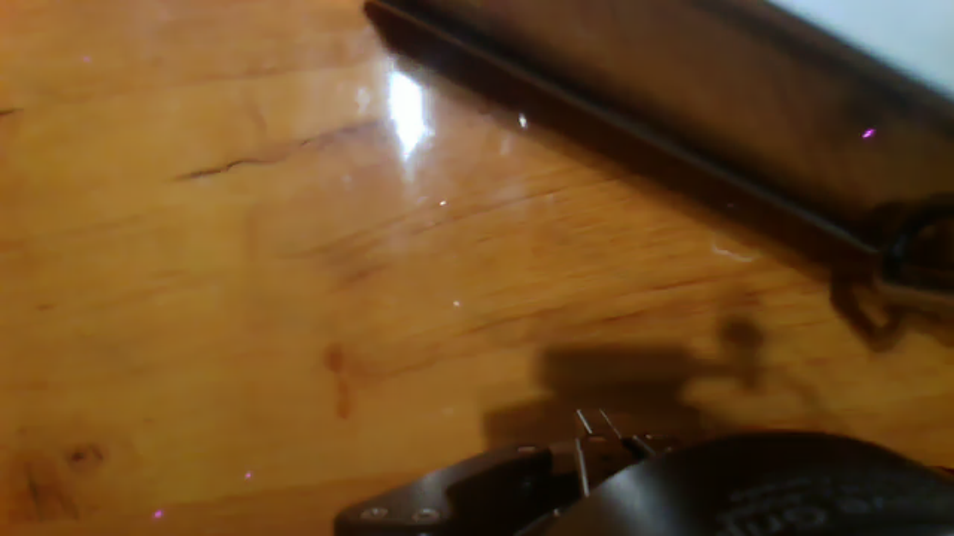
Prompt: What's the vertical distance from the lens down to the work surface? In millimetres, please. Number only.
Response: 449

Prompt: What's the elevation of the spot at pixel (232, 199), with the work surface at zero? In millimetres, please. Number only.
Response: 0

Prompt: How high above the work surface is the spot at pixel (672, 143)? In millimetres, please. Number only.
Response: 18

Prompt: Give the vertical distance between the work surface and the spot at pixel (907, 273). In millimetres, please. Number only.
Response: 62

